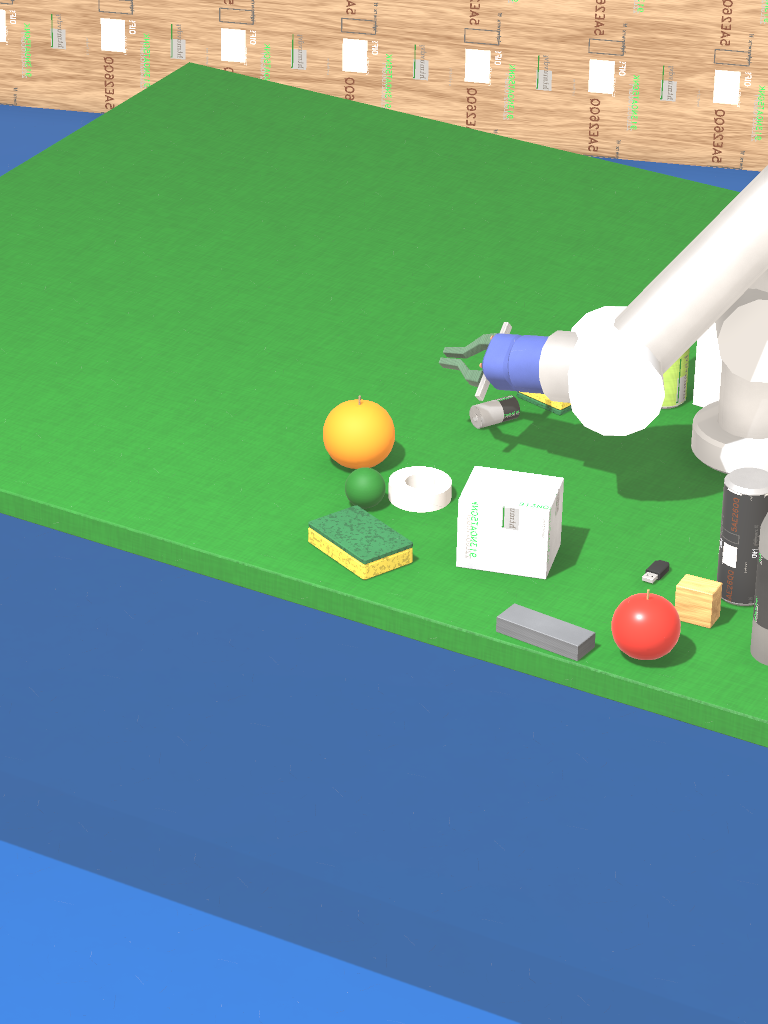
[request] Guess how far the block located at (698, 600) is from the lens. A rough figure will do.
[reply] Approx. 12 feet.
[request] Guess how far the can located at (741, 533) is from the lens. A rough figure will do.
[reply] Approx. 12 feet.
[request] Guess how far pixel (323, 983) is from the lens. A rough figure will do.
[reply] Approx. 14 feet.
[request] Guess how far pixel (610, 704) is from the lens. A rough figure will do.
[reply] Approx. 16 feet.
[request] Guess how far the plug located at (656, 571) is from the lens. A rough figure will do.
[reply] Approx. 12 feet.
